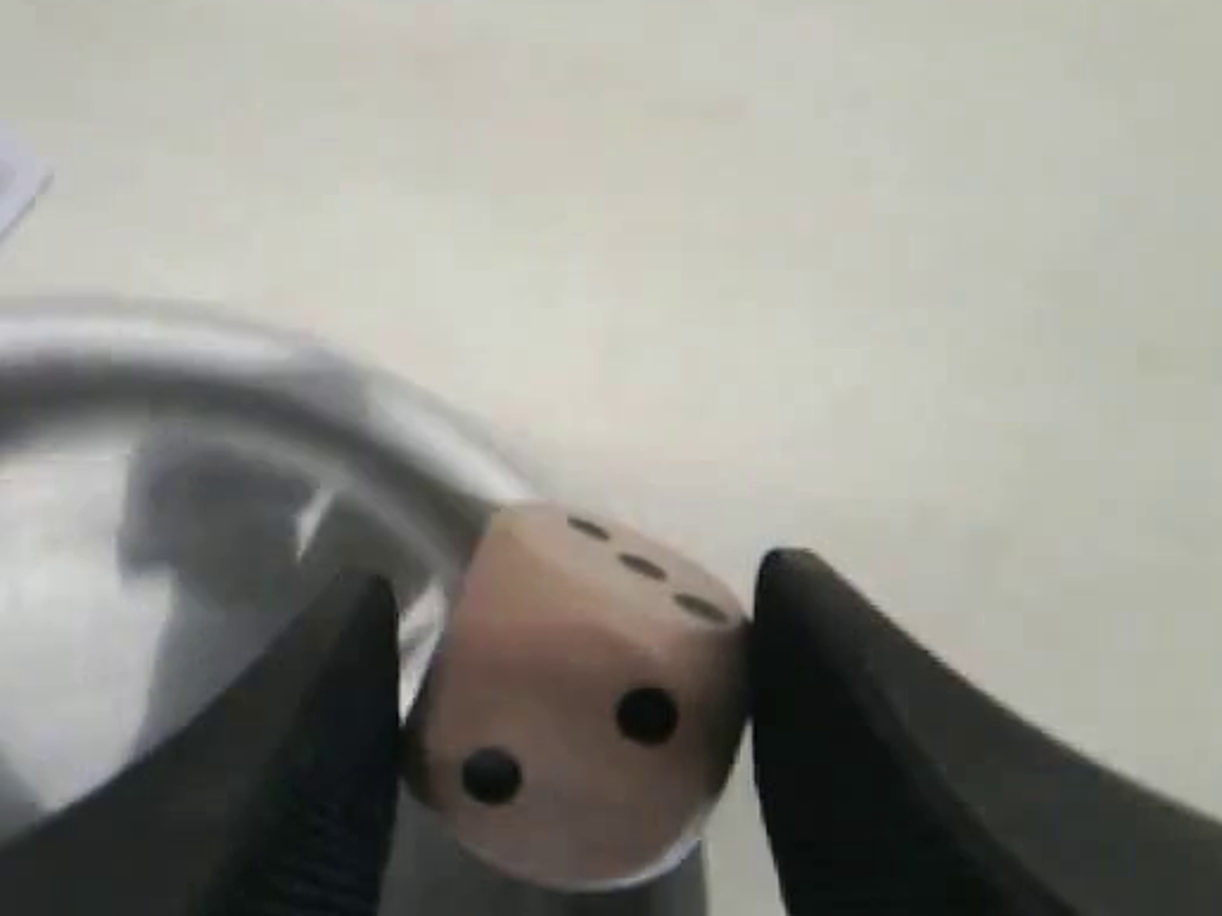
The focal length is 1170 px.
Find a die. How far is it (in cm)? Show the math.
Pixel: (580, 713)
Opposite edges: (438, 651), (732, 764)
Size in pixels = sqrt((732 - 438)^2 + (764 - 651)^2) = 315 px
Actual size ≈ 2.9 cm
Distance = focal length * actual size / size in pixels = 1170 * 2.9 / 315 = 10.8 cm
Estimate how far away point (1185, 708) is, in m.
0.245
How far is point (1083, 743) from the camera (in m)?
0.239
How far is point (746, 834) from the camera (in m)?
0.220
